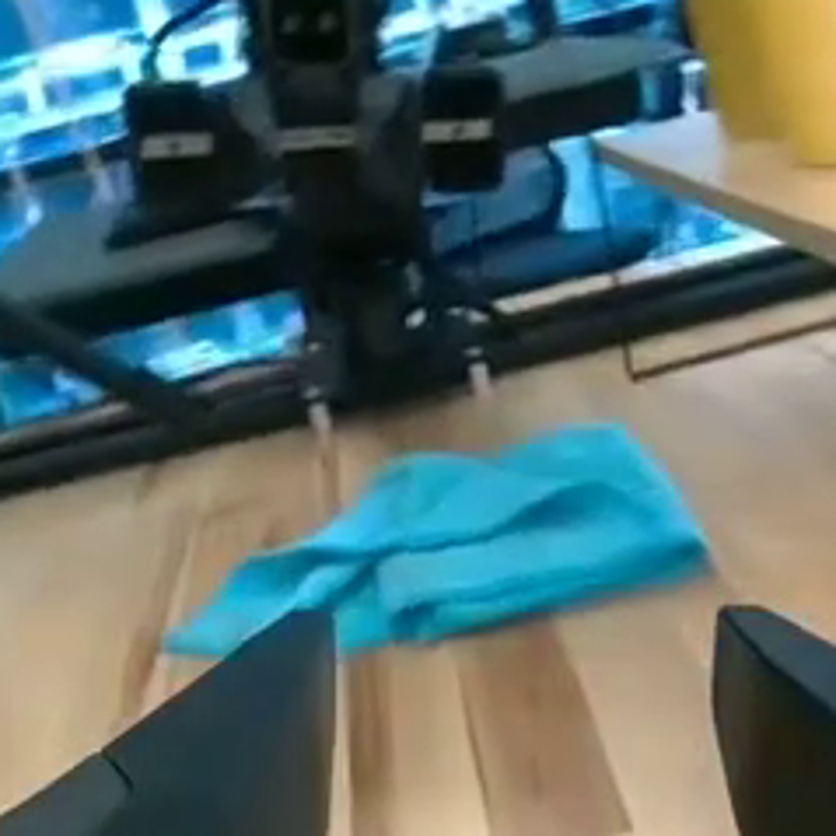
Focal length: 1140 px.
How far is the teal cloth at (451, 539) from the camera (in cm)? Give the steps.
True size ≈ 21.9 cm
Endpoints: (214, 599), (669, 485)
Apparent size = √((669 − 214)² + (599 − 485)²) = 469 px
Depth = focal length × true size ÷ apparent size = 1140 × 21.9 ÷ 469 = 53.2 cm
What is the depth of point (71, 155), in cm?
365.0
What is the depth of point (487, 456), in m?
0.596
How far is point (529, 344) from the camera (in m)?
0.768
